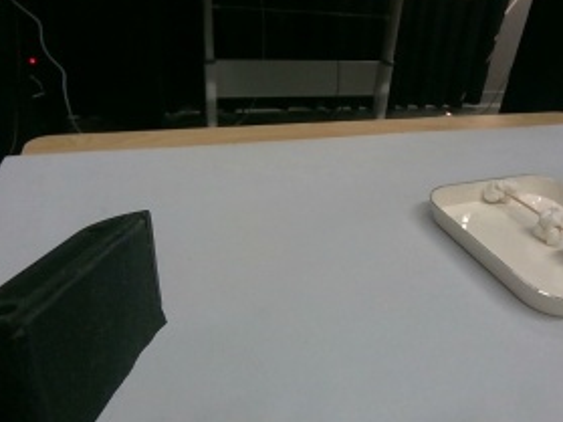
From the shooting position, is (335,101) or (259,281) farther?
(335,101)

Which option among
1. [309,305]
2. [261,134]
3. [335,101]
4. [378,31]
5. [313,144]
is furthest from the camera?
[335,101]

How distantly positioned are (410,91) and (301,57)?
0.826 meters

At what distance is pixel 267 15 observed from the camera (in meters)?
1.666

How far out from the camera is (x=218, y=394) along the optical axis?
212mm

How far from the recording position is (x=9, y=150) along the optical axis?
136.6 cm

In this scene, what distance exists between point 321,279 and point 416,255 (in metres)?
0.077

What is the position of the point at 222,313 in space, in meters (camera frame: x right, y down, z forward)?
(-0.033, 0.059, 0.256)

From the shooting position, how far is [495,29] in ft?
7.463

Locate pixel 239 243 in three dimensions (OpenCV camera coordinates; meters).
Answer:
(-0.029, 0.023, 0.316)

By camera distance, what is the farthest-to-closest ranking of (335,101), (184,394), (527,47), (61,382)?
(335,101) → (527,47) → (184,394) → (61,382)

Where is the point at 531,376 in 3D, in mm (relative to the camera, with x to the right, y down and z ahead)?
(134, 89, 220)

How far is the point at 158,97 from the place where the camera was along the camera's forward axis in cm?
166.9

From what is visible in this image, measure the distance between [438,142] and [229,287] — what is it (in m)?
0.332

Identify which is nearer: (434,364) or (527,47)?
(434,364)

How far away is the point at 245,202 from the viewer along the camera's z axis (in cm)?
36.3

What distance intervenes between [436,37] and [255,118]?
1040 millimetres

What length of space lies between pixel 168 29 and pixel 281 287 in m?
1.657

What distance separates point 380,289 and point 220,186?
0.172 metres

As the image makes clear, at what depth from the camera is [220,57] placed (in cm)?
172.1

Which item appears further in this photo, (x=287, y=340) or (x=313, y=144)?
(x=313, y=144)

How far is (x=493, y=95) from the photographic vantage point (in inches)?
99.77

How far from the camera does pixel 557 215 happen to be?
31.5 cm
